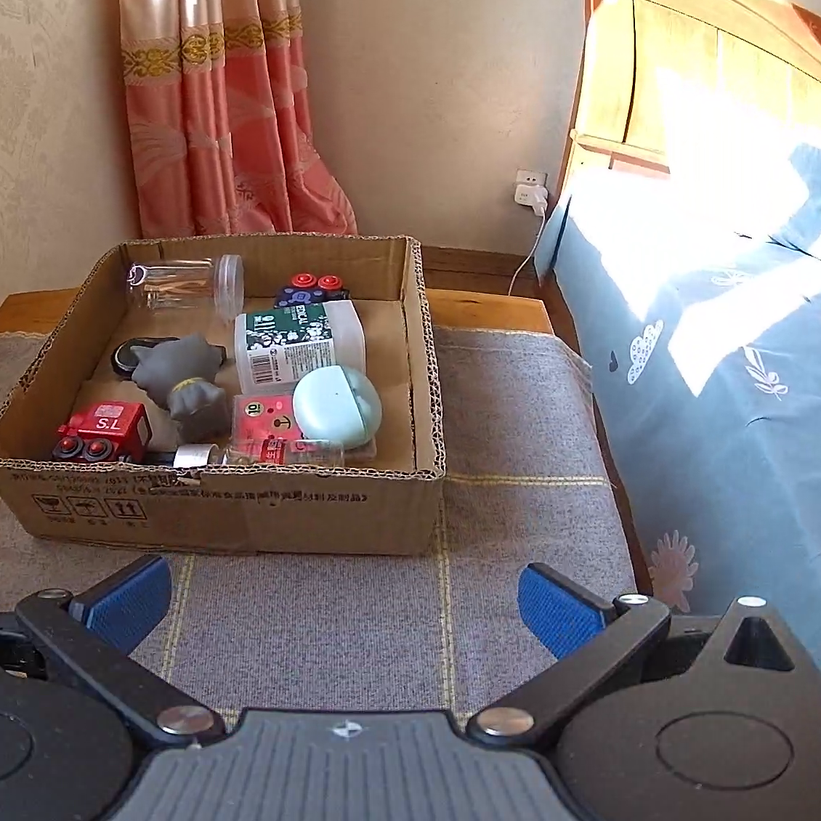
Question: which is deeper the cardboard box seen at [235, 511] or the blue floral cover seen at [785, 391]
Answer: I'd go with the blue floral cover.

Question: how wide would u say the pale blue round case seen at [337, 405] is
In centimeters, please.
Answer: Just about 5.0 cm.

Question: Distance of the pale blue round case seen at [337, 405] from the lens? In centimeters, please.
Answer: Somewhere near 31.0 cm.

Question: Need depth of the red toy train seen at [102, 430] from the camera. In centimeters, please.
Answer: Roughly 29.4 cm from the viewpoint.

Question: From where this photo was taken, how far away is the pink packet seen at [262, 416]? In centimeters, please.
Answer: The depth is 33.4 cm.

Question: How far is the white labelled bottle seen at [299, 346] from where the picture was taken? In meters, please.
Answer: Maybe 0.331 m.

